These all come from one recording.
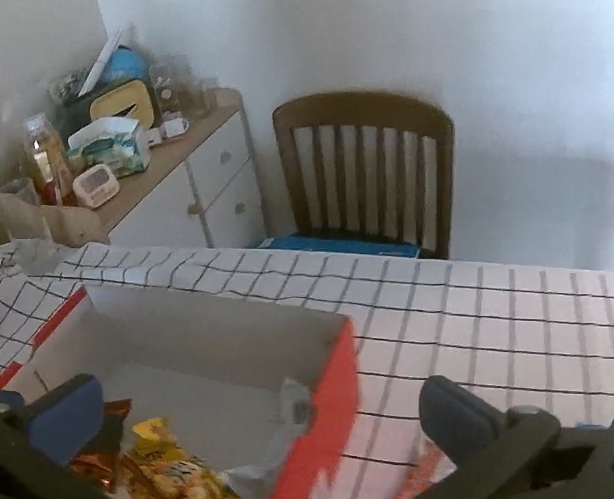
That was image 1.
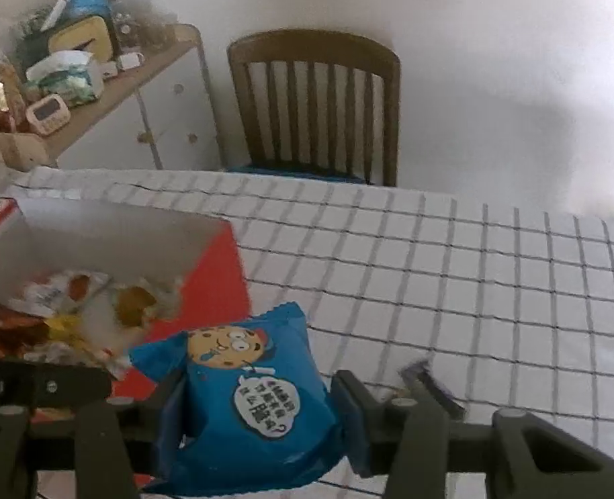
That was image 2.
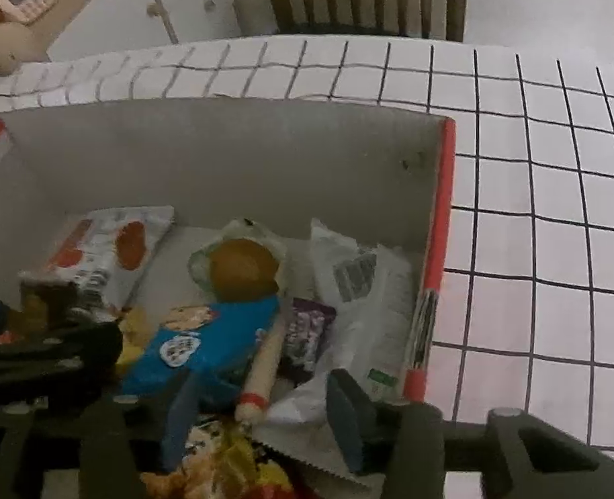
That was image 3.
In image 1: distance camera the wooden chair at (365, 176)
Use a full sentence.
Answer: The wooden chair at (365, 176) lies at roughly 119.3 cm from the camera.
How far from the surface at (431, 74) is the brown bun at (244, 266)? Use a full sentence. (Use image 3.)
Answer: Measured point to point, the brown bun at (244, 266) and the surface at (431, 74) are 23.3 cm apart.
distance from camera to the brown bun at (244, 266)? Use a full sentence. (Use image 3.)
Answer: The brown bun at (244, 266) sits 26.7 cm from the camera.
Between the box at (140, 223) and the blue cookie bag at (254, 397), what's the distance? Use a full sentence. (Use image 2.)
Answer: The real-world distance between the box at (140, 223) and the blue cookie bag at (254, 397) is approximately 36.0 cm.
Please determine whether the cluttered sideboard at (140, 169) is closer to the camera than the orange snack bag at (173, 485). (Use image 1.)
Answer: no
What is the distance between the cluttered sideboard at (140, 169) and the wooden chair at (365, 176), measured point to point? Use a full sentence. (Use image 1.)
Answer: The wooden chair at (365, 176) lies at a distance from the cluttered sideboard at (140, 169) of about 54.1 cm.
